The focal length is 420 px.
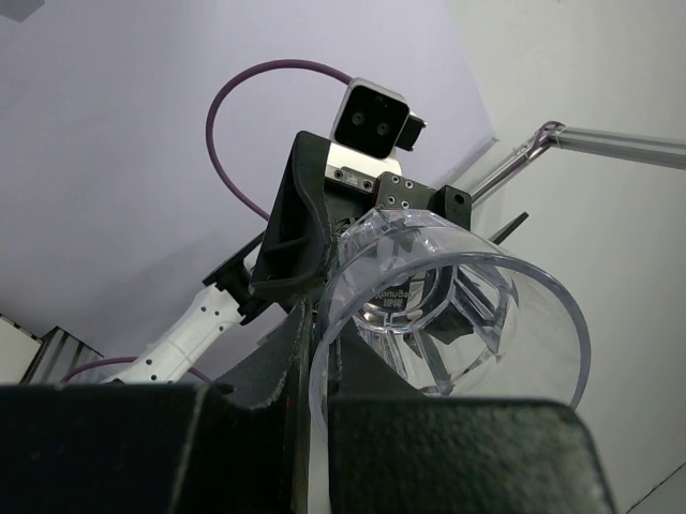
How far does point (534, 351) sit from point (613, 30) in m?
1.071

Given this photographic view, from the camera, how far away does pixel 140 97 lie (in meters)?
0.604

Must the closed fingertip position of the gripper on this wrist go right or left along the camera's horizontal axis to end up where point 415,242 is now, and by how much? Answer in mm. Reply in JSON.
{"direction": "right", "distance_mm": 29}

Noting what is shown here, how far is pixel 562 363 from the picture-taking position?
13.9 cm

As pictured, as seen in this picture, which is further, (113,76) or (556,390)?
(113,76)

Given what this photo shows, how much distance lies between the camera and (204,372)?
813 millimetres

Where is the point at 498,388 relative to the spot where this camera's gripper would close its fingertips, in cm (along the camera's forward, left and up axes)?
(1.2, -6.7, -3.2)

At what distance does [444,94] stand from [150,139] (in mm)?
528

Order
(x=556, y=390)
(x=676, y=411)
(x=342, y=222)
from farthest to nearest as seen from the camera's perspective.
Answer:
(x=676, y=411), (x=342, y=222), (x=556, y=390)

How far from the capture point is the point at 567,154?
0.963 m

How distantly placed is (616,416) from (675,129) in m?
0.972

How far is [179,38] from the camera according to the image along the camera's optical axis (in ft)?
1.947

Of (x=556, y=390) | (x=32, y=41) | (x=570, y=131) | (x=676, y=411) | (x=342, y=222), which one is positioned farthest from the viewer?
(x=676, y=411)

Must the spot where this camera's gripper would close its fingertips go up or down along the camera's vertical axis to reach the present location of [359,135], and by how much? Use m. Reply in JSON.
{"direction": "up", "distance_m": 0.102}

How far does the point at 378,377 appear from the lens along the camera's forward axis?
82 mm

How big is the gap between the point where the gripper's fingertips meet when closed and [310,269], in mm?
27

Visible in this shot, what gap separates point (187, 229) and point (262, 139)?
0.195 meters

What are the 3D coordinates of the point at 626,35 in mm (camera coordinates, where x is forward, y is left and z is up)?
(928, -638, 501)

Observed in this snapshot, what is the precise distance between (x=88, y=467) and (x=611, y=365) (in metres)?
1.608

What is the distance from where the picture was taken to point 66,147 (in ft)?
1.952

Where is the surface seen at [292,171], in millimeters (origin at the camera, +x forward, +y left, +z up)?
(240, 28, 50)

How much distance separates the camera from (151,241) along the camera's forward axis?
26.97 inches

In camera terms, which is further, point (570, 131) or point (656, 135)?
point (656, 135)

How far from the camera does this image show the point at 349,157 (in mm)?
283

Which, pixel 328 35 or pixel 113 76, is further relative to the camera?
pixel 328 35

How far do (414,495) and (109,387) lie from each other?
0.082 feet

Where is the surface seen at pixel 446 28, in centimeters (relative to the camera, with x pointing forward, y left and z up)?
(73.5, -18.6, 40.9)
